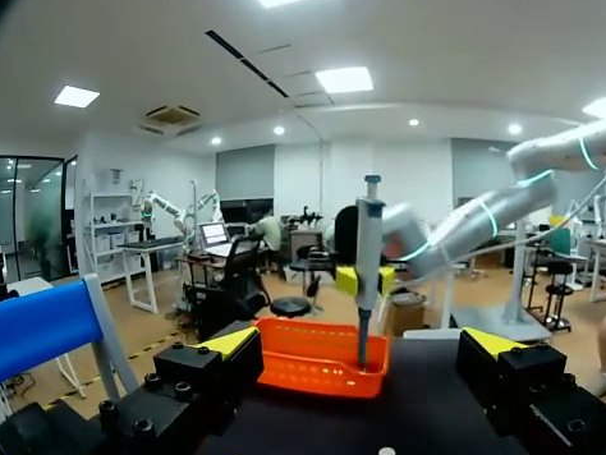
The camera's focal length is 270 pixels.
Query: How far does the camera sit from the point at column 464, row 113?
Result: 3.209m
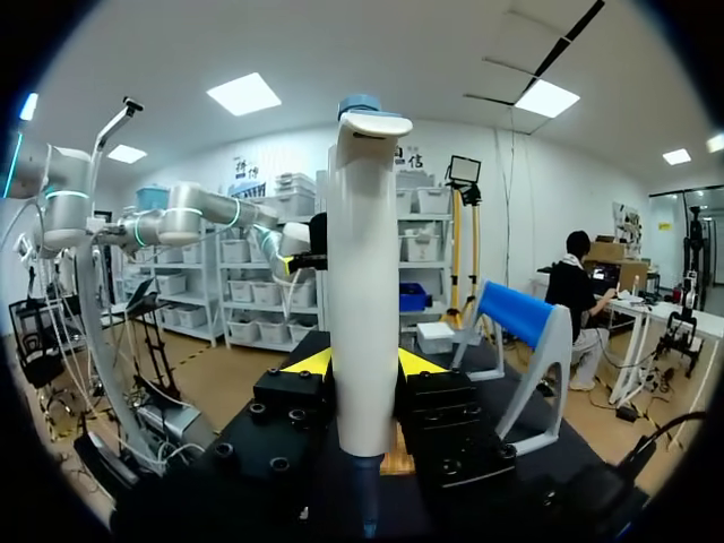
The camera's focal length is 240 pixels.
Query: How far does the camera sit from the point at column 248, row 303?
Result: 2.221m
